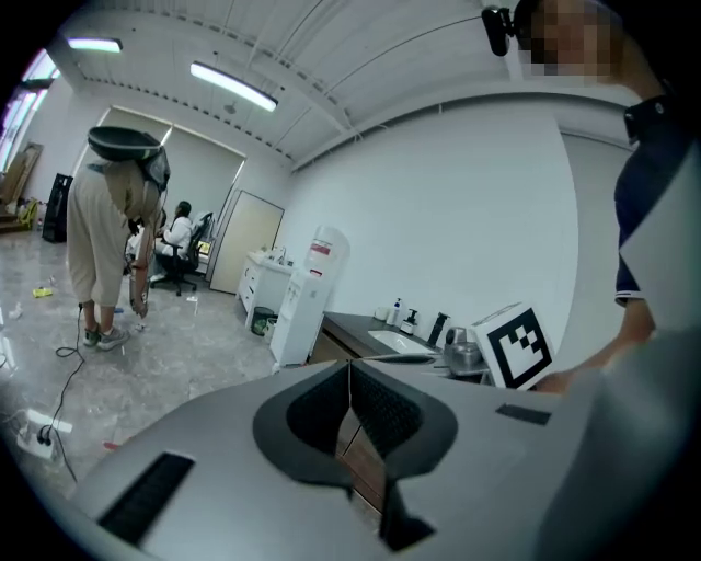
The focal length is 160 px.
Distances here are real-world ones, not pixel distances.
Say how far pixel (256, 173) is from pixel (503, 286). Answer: 4.14 metres.
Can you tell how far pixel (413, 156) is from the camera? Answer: 1.24 metres.
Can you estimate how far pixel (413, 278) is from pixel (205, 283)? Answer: 3.48 metres.
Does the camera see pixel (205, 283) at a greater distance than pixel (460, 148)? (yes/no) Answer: Yes.
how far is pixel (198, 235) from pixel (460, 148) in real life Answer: 3.24 metres.
